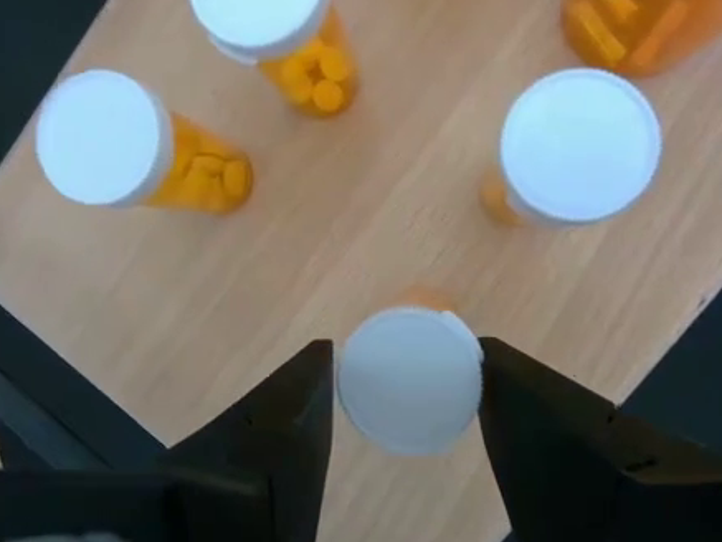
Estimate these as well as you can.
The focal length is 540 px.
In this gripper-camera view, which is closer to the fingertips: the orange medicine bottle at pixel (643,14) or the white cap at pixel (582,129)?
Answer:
The white cap.
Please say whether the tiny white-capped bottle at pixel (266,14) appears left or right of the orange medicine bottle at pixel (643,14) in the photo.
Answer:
Left.
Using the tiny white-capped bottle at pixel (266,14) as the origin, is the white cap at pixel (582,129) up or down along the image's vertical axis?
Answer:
Down.
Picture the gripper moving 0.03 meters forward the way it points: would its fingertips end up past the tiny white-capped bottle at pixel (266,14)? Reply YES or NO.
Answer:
YES.
